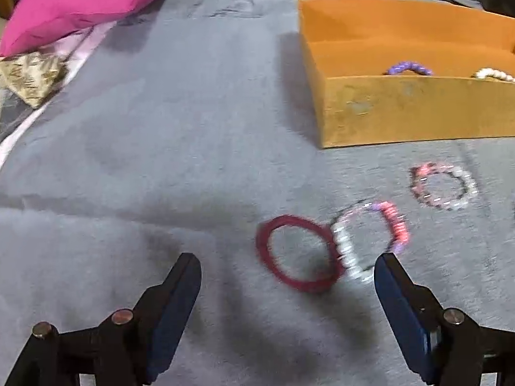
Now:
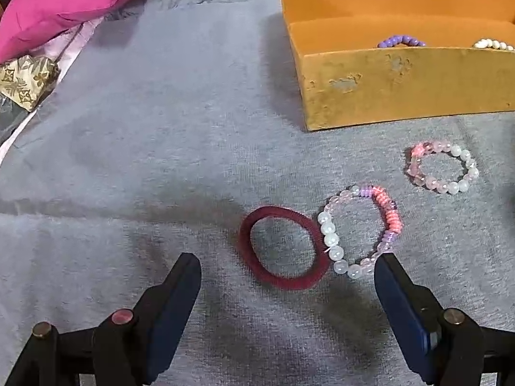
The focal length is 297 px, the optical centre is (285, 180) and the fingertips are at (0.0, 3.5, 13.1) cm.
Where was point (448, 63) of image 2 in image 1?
[454, 91]
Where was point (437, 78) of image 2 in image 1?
[443, 104]
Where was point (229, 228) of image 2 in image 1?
[247, 235]
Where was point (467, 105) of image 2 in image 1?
[469, 130]
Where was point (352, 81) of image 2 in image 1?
[368, 104]
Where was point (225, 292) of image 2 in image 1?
[245, 294]
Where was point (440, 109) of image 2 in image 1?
[444, 133]
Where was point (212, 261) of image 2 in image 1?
[230, 265]
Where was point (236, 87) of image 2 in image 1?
[251, 101]
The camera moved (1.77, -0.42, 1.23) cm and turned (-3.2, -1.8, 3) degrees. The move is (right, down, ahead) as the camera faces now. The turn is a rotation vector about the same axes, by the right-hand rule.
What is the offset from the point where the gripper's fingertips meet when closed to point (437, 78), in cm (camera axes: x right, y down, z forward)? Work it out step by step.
Same point in image 1: (443, 104)
Lens distortion: too large to triangulate
Depth ≈ 17.4 cm
Right of the camera ≈ 10.3 cm
Down from the camera ≈ -6.9 cm
Offset = (right, down, depth) − fingertips = (10.3, -6.9, 17.4) − (0.0, 3.5, 13.1) = (10.3, -10.4, 4.3) cm
If I closed now, would that point be between the fingertips? no
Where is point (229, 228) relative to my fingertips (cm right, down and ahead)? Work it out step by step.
Same point in image 1: (247, 235)
Lens distortion: small
Corrected for the turn = (247, 235) rotated by (3.2, 1.8, -3) degrees = (259, 219)
Disparity in x = 259 − 229 = 30 px
Pixels from centre = 259 − 285 = -26 px
Depth = (focal length × move right − pixels from centre × move ahead) / disparity = (297 × 1.77 − (-26) × 1.23) / 30 = (525.69 − (-31.98)) / 30 = 557.67 / 30 = 18.6 cm
Right of the camera = (x − centre x) × depth / focal length = (229 − 285) × 18.6 / 297 = -3.5 cm
Down from the camera = (y − centre y) × depth / focal length = (228 − 180) × 18.6 / 297 = 3.0 cm
Offset = (right, down, depth) − fingertips = (-3.5, 3.0, 18.6) − (0.0, 3.5, 13.1) = (-3.5, -0.5, 5.5) cm
If I closed now, would that point be between the fingertips? no
